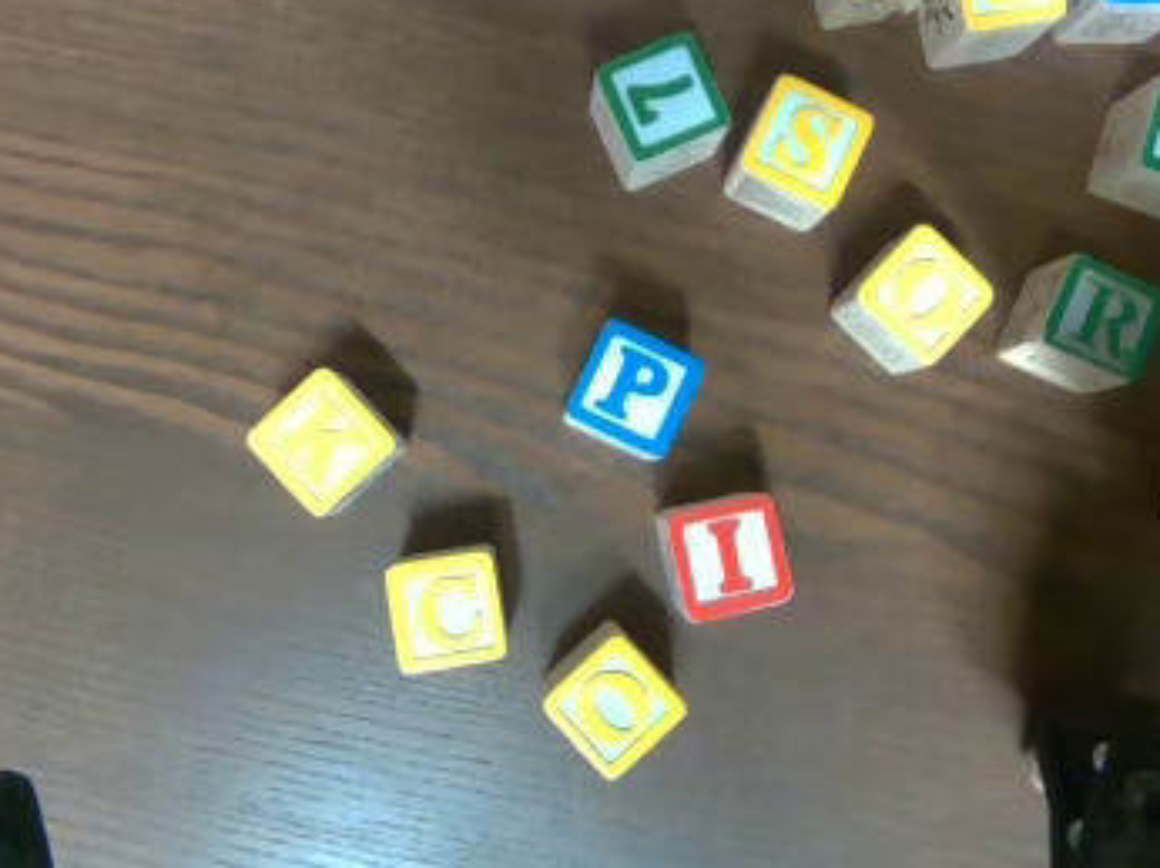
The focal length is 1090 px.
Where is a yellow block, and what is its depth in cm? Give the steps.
Location: (440, 588)
Opposite edges: (437, 553), (455, 666)
Size in the image = √((455 − 437)² + (666 − 553)²) = 114 px
Physical size ≈ 3.1 cm
Depth = focal length × physical size ÷ size in the image = 1090 × 3.1 ÷ 114 = 29.6 cm
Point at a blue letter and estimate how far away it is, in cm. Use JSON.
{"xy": [642, 373], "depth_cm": 29.9}
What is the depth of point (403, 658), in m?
0.30
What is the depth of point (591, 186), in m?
0.33
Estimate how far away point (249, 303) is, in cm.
32.6
